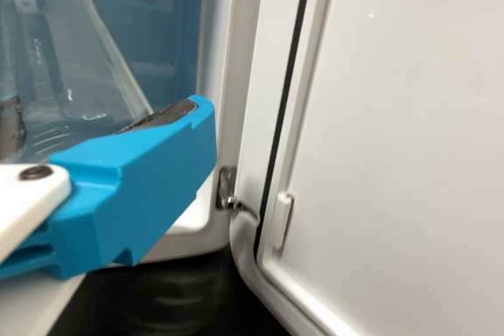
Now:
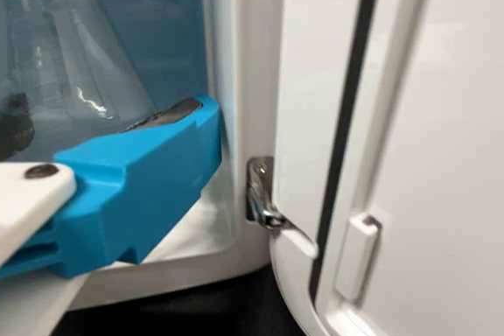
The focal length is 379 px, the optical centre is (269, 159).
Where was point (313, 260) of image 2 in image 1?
[257, 228]
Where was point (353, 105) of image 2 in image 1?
[280, 132]
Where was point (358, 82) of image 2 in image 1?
[282, 121]
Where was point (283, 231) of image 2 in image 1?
[239, 213]
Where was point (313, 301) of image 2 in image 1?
[255, 256]
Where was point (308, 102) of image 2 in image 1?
[258, 131]
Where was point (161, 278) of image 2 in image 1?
[153, 248]
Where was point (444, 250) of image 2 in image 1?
[321, 206]
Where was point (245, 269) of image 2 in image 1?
[211, 247]
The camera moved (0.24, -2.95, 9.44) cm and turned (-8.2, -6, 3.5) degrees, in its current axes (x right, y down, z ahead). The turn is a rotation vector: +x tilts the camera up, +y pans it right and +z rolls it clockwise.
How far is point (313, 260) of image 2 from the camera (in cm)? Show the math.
Match in image 1: (257, 228)
Lens distortion: small
Corrected for the turn = (257, 228) rotated by (8.2, 6, -3.5) degrees = (299, 172)
Shift in y = 172 − 260 = -88 px
Pixels from centre = 172 − 159 = 13 px
Depth = (focal length × move down − pixels from centre × move ahead) / shift = (379 × (-2.95) − 13 × 9.44) / (-88) = (-1118.05 − 122.72) / (-88) = -1240.77 / (-88) = 14.1 cm
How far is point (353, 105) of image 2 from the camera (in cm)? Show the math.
Match in image 1: (280, 132)
Lens distortion: small
Corrected for the turn = (280, 132) rotated by (8.2, 6, -3.5) degrees = (317, 74)
Shift in x = 317 − 353 = -36 px
Pixels from centre = 317 − 269 = 48 px
Depth = (focal length × move right − pixels from centre × move ahead) / shift = (379 × 0.24 − 48 × 9.44) / (-36) = (90.96 − 453.12) / (-36) = -362.16 / (-36) = 10.1 cm
